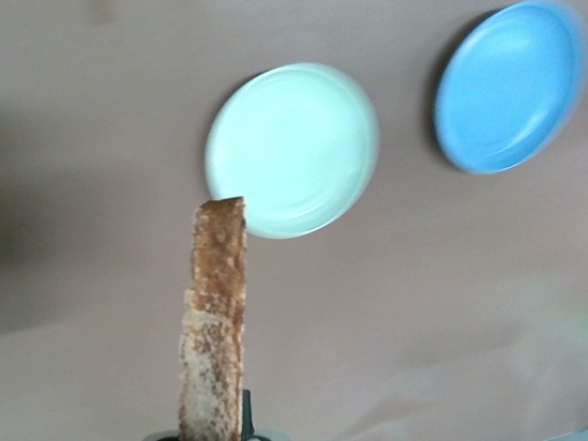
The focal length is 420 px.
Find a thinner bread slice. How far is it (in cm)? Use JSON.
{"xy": [210, 415], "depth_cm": 10.6}
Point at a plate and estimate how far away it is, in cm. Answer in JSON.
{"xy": [294, 139], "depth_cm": 48.5}
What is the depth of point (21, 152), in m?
0.431
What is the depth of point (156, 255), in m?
0.518
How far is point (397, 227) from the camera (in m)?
0.584
